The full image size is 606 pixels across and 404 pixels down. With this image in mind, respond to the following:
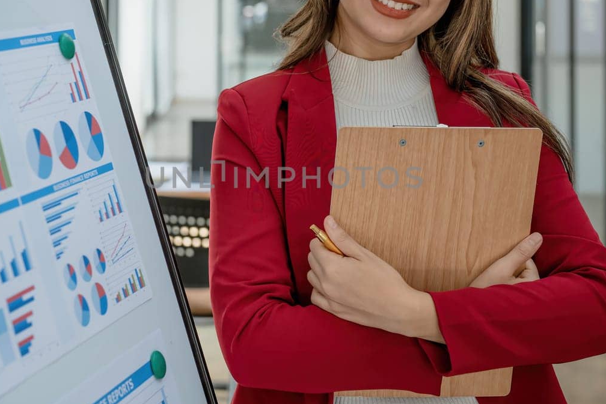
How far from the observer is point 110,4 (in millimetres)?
7699

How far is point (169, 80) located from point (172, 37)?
0.40 meters

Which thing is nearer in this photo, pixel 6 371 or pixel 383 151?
pixel 6 371

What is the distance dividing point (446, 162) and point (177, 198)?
6.85ft

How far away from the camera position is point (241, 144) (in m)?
1.15

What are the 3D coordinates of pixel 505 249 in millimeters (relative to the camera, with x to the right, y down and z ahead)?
(246, 58, 1077)

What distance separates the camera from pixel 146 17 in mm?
7973

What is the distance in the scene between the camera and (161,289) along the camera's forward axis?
3.35 feet

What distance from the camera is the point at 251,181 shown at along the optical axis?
44.3 inches

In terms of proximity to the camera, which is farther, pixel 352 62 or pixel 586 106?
pixel 586 106

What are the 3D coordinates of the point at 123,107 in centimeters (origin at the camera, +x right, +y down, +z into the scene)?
(-21, -11, 103)

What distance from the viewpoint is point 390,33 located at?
1.17 meters

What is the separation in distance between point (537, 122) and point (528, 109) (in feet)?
0.07

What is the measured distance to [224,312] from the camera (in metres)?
1.08

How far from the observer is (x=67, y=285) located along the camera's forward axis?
0.85m

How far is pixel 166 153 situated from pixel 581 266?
7.35 meters

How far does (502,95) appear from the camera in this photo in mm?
1230

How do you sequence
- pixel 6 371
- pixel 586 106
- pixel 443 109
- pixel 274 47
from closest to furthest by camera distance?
1. pixel 6 371
2. pixel 443 109
3. pixel 586 106
4. pixel 274 47

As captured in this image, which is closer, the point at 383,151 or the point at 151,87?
the point at 383,151

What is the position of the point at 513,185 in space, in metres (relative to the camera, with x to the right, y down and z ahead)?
(0.25, -0.02, 1.03)

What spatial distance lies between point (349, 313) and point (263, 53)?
7.04 m

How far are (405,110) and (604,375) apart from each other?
9.24ft

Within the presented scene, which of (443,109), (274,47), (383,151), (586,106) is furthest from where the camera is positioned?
(274,47)
